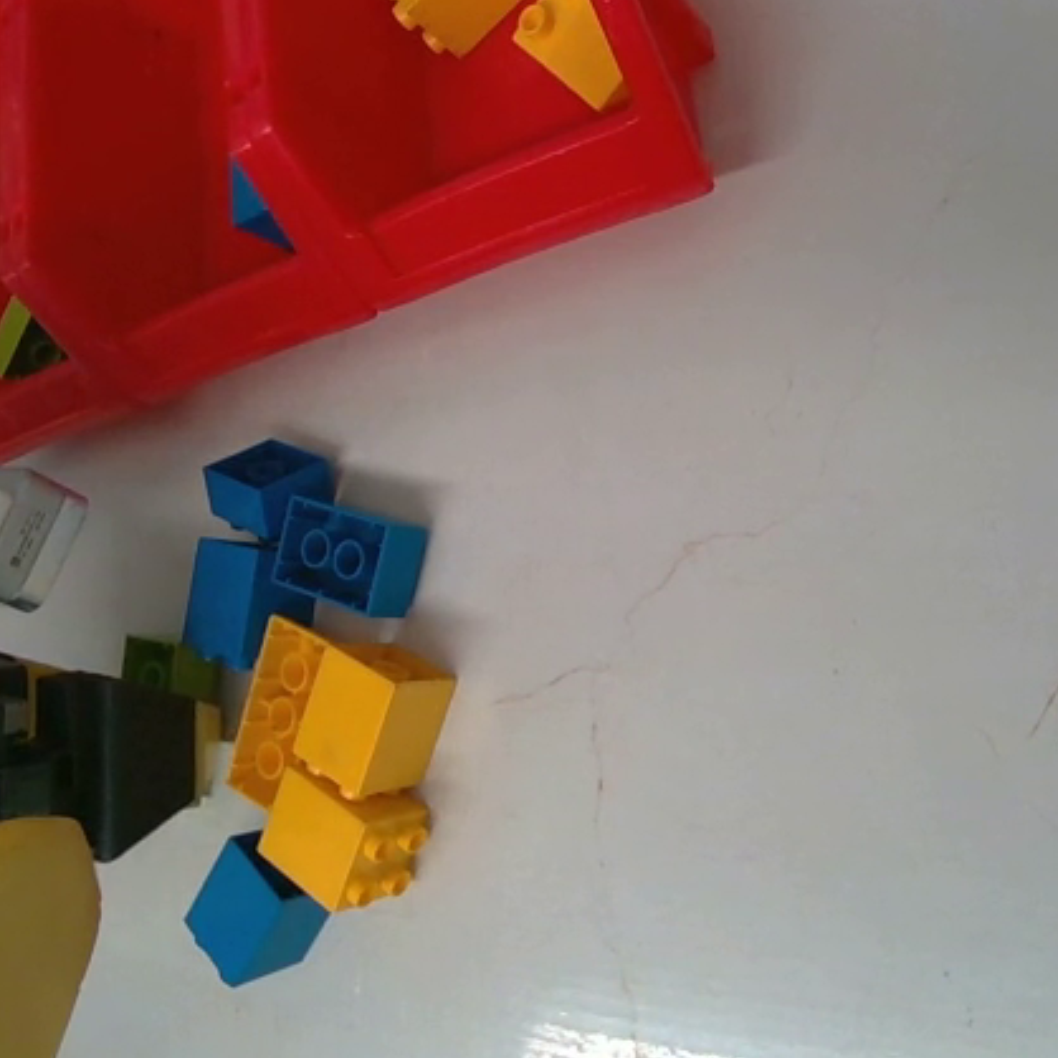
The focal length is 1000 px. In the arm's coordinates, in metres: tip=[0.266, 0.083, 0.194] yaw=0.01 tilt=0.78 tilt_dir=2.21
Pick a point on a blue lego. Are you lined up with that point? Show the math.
Blue lego: pixel (254, 922)
Going straight down, the gripper lands at: (945, 736)
Offset right in the image ≈ -0.212 m
Offset up in the image ≈ -0.068 m
Image right, in the arm's axes = (cos(yaw), sin(yaw)) = (cos(0.01), sin(0.01)) = (1.000, 0.010)
Image up, in the arm's axes = (-sin(yaw), cos(yaw)) = (-0.010, 1.000)
Move = offset right * image right + offset up * image up = -0.212 * (1.000, 0.010) + (-0.068) * (-0.010, 1.000) = (-0.211, -0.070) m
Goal = tip + move = (0.266, 0.083) + (-0.211, -0.070) = (0.055, 0.013) m
Distance to move = sqrt((-0.211)^2 + (-0.070)^2) = 0.222 m
Lined up (within 0.02 m)? 0.222 >= 0.02, so no
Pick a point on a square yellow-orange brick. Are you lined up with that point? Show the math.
Square yellow-orange brick: pixel (378, 707)
Going straight down, the gripper lands at: (945, 736)
Offset right in the image ≈ -0.160 m
Offset up in the image ≈ 0.004 m
Image right, in the arm's axes = (cos(yaw), sin(yaw)) = (cos(0.01), sin(0.01)) = (1.000, 0.010)
Image up, in the arm's axes = (-sin(yaw), cos(yaw)) = (-0.010, 1.000)
Move = offset right * image right + offset up * image up = -0.160 * (1.000, 0.010) + 0.004 * (-0.010, 1.000) = (-0.160, 0.002) m
Goal = tip + move = (0.266, 0.083) + (-0.160, 0.002) = (0.106, 0.085) m
Distance to move = sqrt((-0.160)^2 + 0.002^2) = 0.160 m
Lined up (within 0.02 m)? 0.160 >= 0.02, so no
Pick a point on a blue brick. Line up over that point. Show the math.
Blue brick: pixel (254, 484)
Going straight down, the gripper lands at: (945, 736)
Offset right in the image ≈ -0.219 m
Offset up in the image ≈ 0.077 m
Image right, in the arm's axes = (cos(yaw), sin(yaw)) = (cos(0.01), sin(0.01)) = (1.000, 0.010)
Image up, in the arm's axes = (-sin(yaw), cos(yaw)) = (-0.010, 1.000)
Move = offset right * image right + offset up * image up = -0.219 * (1.000, 0.010) + 0.077 * (-0.010, 1.000) = (-0.220, 0.075) m
Goal = tip + move = (0.266, 0.083) + (-0.220, 0.075) = (0.046, 0.158) m
Distance to move = sqrt((-0.220)^2 + 0.075^2) = 0.232 m
Lined up before moving (within 0.02 m)? 0.232 >= 0.02, so no
